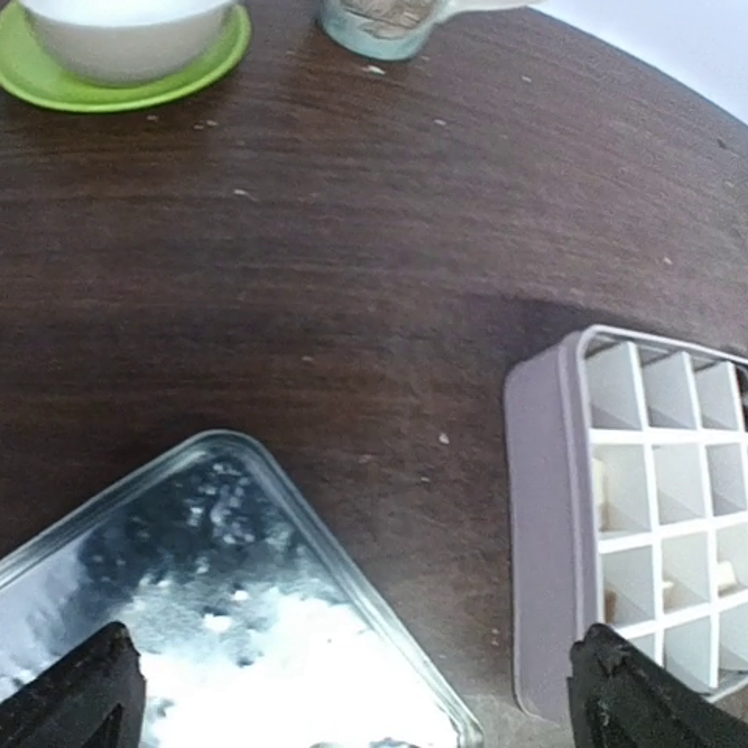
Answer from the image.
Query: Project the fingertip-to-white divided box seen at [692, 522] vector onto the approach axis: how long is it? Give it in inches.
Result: Approx. 4.1 inches.
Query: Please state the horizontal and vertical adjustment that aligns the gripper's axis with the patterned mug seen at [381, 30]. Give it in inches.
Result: Move the gripper 0.6 inches right and 7.0 inches up.
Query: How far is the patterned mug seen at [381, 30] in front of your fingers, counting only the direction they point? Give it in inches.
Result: Around 11.0 inches forward.
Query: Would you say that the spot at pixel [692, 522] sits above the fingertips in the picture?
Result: Yes.
